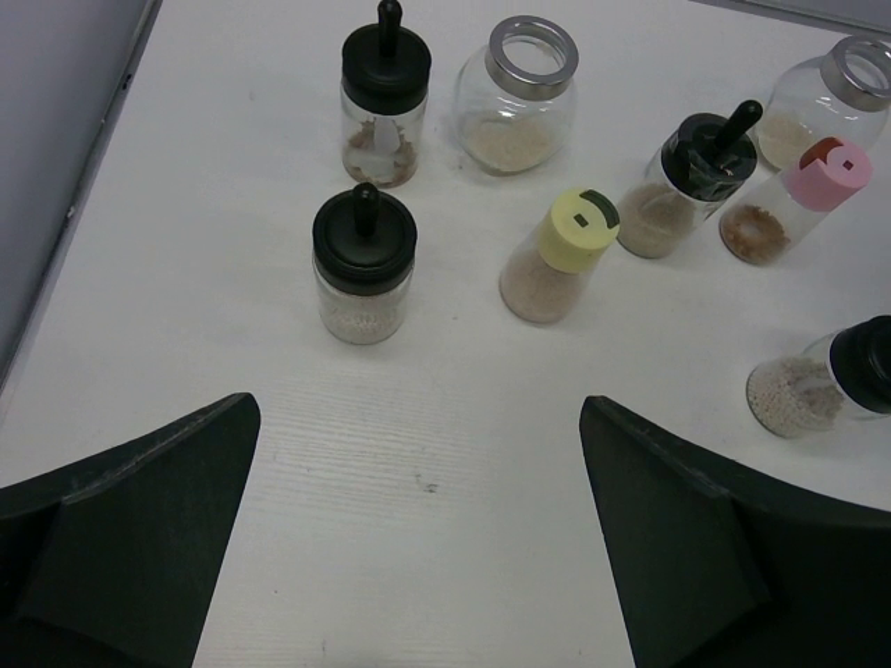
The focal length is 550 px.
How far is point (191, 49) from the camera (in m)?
0.479
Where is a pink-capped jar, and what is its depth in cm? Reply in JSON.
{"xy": [774, 216], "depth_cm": 44.2}
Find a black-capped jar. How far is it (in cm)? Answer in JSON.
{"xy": [364, 228], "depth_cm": 30.5}
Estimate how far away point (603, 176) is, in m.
0.494
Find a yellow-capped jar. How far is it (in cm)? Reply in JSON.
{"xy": [546, 274], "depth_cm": 37.3}
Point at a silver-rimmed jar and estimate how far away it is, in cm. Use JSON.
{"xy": [515, 91], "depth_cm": 39.4}
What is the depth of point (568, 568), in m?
0.370
